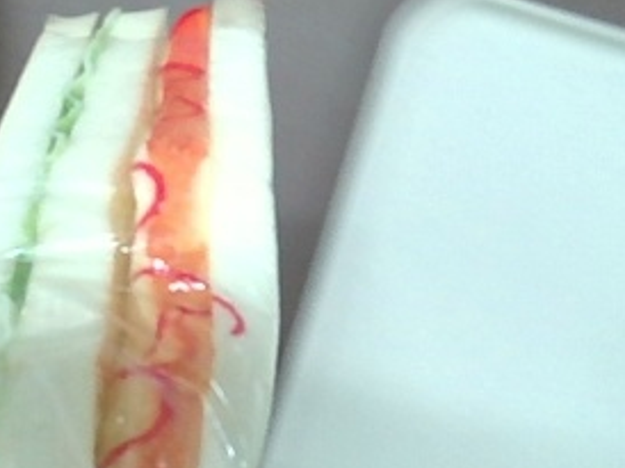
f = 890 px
point-to-point distance point (578, 206)–the tray @ (612, 364) (cm): 7.6
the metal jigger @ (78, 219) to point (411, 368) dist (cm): Not in the image.
